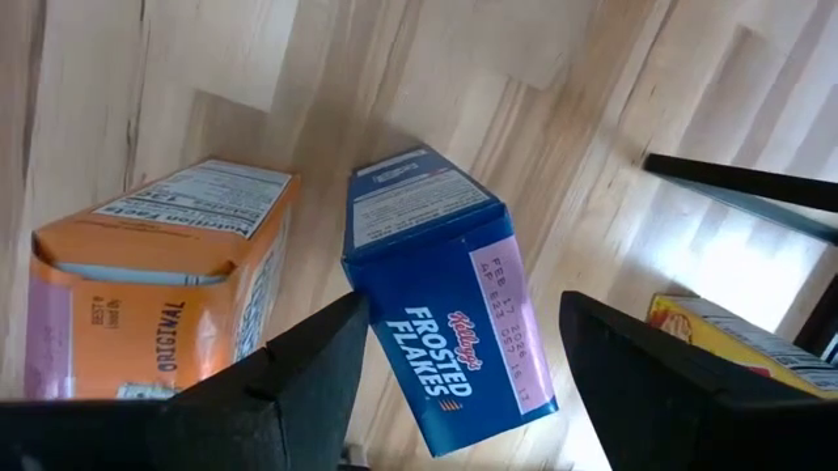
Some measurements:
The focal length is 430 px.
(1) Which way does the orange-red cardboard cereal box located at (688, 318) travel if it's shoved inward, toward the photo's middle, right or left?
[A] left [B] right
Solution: A
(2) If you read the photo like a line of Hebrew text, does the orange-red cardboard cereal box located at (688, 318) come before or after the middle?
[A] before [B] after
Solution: A
